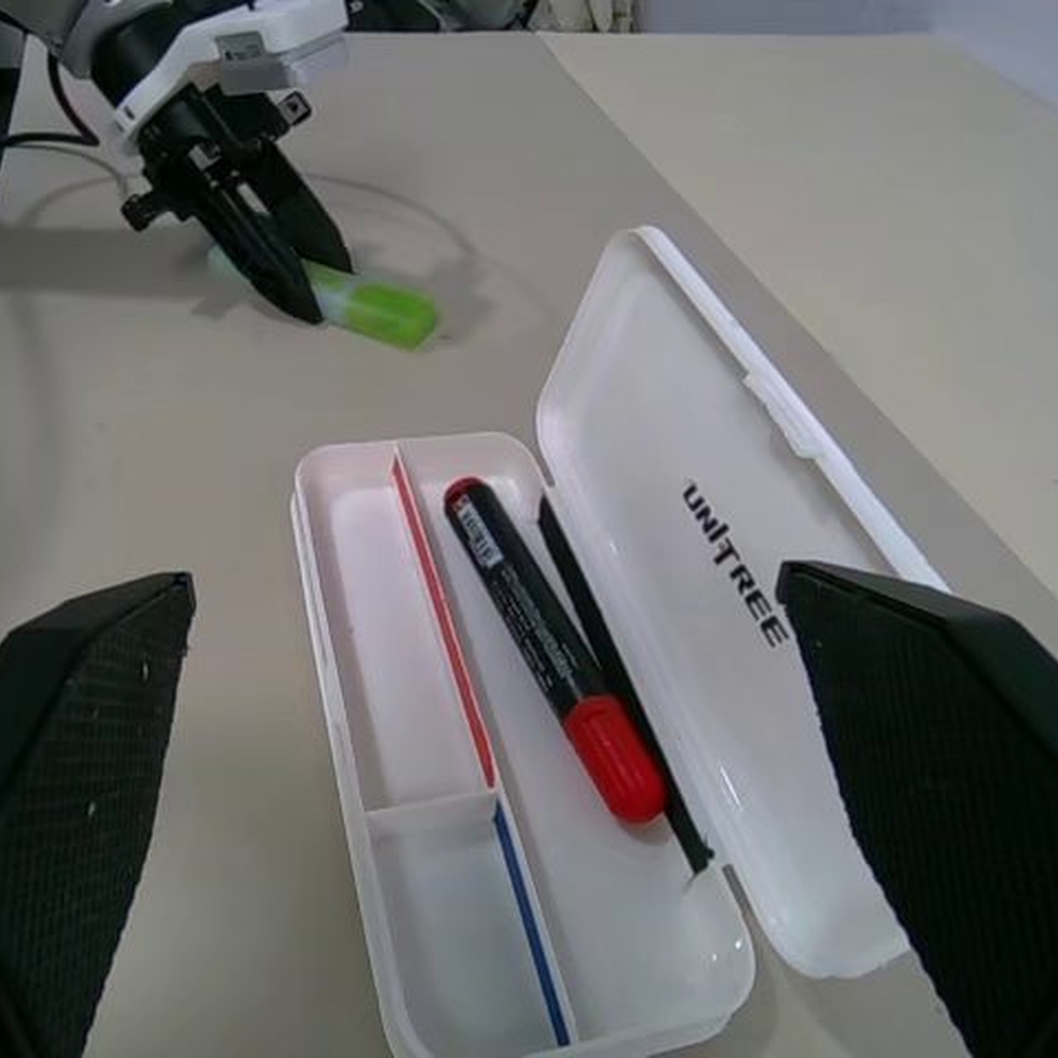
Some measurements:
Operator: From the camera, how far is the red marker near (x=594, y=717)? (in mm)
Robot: 244 millimetres
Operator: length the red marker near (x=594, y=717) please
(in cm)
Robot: 12.4 centimetres
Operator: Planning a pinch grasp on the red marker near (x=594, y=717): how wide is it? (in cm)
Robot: 1.6 centimetres
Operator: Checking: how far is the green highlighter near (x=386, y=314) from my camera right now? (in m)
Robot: 0.375 metres
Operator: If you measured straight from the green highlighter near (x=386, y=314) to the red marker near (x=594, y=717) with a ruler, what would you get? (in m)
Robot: 0.206 metres
